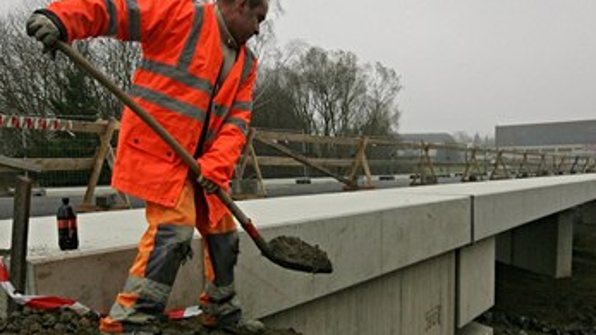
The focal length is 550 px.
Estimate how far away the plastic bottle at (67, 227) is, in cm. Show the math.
Edges: (65, 197), (69, 251)
Actual span ≈ 30.2 cm
Apparent span = √((69 − 65)² + (251 − 197)²) = 54 px
Distance = focal length × actual span ÷ apparent span = 550 × 30.2 ÷ 54 = 307.6 cm
